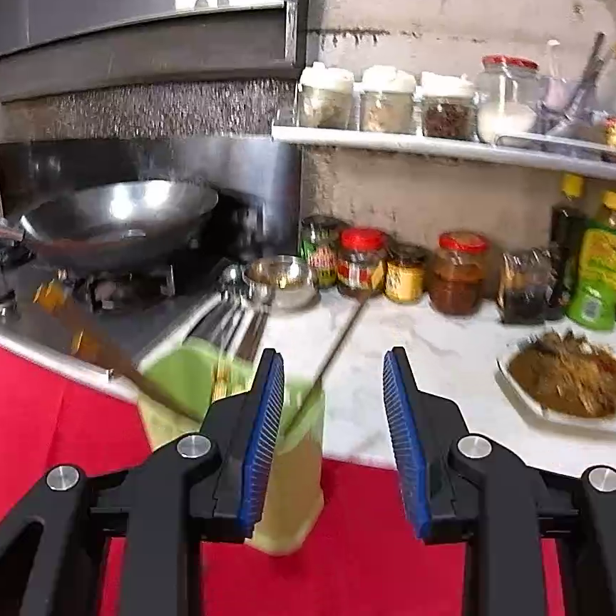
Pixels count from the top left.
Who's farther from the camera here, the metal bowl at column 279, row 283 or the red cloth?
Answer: The metal bowl.
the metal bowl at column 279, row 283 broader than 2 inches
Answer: Yes.
